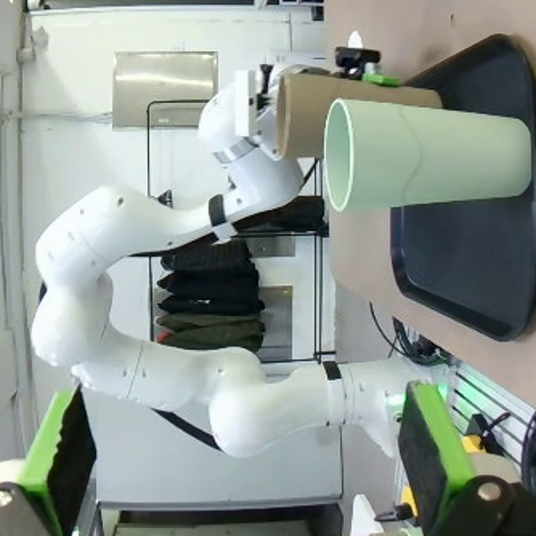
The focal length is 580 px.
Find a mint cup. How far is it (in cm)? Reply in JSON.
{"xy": [393, 154], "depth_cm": 39.8}
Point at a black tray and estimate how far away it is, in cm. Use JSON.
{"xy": [464, 257], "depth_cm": 55.2}
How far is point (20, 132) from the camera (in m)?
4.47
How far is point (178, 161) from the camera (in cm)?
451.5
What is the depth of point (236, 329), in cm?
384.9
